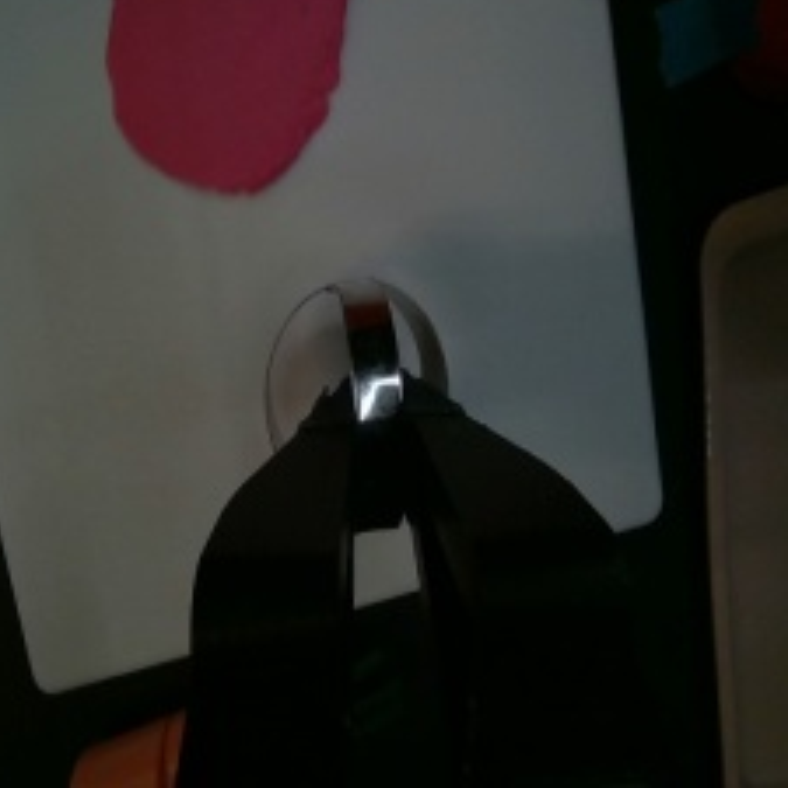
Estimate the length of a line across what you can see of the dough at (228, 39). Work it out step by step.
Actual size ≈ 8.9 cm
Edge pixels: (108, 30), (342, 49)
Size in the image = √((342 - 108)² + (49 - 30)²) = 235 px
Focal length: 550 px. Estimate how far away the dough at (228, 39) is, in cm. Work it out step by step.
Depth = focal length · actual size / size in the image = 550 · 8.9 / 235 = 20.8 cm
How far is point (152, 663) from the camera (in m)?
0.23
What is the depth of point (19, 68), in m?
0.21
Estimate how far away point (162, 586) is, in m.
0.23
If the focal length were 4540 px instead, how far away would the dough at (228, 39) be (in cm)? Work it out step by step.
Depth = focal length · actual size / size in the image = 4540 · 8.9 / 235 = 171.9 cm
